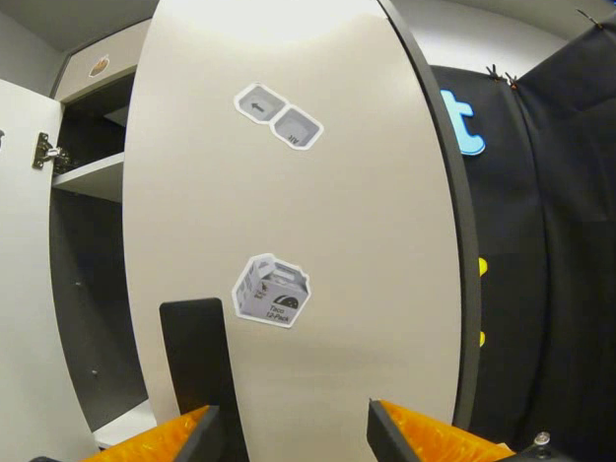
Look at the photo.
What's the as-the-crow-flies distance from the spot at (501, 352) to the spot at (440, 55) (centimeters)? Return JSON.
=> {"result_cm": 131}
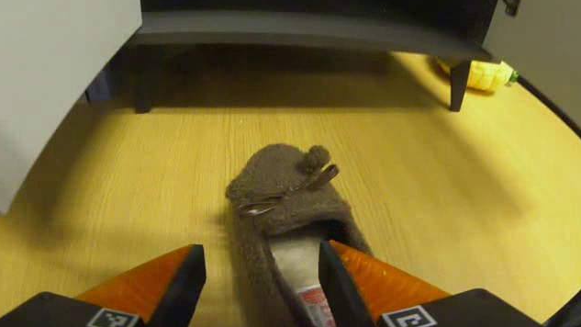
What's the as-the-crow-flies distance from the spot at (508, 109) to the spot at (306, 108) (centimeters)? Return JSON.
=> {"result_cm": 42}
